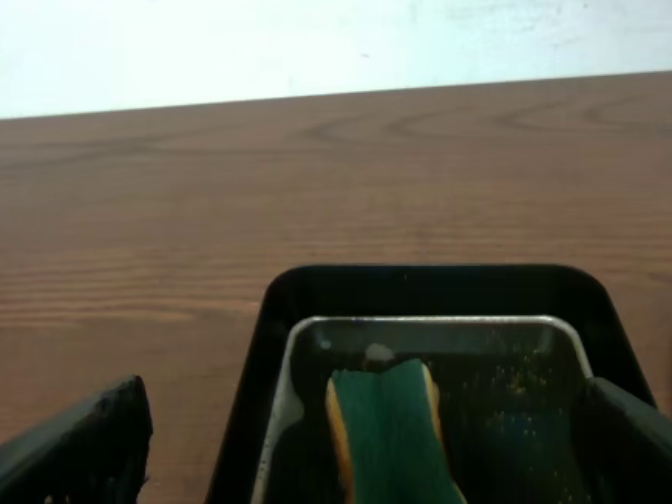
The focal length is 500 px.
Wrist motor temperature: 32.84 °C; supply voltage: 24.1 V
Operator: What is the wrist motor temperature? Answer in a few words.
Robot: 32.84 °C
Operator: From the tips of the fingers, how far is it to the sponge seen at (366, 458) (inches)? No need to be exact. Return JSON.
Robot: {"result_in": 5}
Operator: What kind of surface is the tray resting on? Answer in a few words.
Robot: A brown wood-grain surface
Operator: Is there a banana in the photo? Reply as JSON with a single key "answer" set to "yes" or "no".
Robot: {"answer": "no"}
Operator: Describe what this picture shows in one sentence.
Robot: A green item with yellowish edges, which looks like a sponge, sits in a wet black tray on a wooden surface, with dark gripper fingers at the lower left and right.
